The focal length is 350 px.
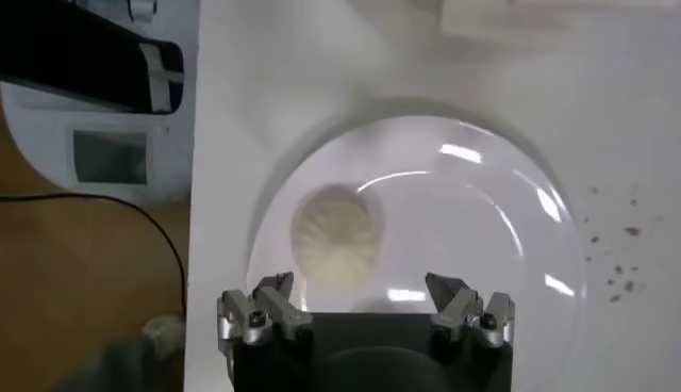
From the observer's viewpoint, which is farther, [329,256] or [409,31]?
[409,31]

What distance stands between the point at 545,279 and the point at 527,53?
0.227m

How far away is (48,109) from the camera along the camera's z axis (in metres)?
0.805

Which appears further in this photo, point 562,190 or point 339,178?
point 562,190

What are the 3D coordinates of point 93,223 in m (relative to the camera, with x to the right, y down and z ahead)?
(-0.789, 0.080, 1.084)

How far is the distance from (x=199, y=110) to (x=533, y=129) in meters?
0.333

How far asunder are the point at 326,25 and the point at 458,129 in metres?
0.164

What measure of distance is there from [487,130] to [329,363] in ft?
0.962

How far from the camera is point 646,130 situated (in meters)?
0.356

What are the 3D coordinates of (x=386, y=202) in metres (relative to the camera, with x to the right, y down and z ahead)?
(0.041, 0.005, 0.337)

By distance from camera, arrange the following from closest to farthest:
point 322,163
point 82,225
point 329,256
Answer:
point 329,256
point 322,163
point 82,225

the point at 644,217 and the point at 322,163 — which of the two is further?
the point at 644,217

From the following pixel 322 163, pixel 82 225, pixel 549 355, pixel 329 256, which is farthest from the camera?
pixel 82 225

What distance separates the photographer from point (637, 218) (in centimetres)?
35.6

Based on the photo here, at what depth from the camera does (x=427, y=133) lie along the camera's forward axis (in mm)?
321

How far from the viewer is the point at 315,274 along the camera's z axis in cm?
29.3

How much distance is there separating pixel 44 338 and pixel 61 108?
76.0 centimetres

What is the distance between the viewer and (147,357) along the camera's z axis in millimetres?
948

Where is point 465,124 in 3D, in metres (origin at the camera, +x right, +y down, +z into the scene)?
(0.111, -0.067, 0.320)

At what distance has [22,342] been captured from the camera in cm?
108.1

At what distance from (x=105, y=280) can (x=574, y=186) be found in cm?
126.1

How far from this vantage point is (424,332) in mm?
153

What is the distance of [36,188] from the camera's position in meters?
1.063
